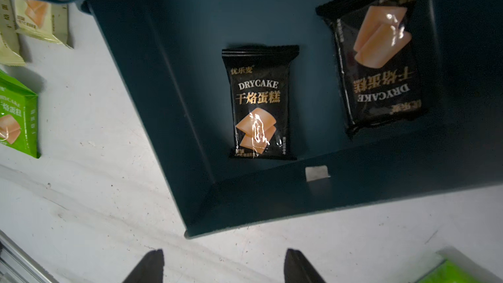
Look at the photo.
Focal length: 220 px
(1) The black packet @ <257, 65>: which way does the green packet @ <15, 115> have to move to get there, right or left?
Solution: right
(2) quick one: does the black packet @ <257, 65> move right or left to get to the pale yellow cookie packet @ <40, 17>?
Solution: left
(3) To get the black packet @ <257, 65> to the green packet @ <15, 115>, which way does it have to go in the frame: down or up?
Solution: down
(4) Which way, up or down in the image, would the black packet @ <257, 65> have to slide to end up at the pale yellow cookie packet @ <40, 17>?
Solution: up
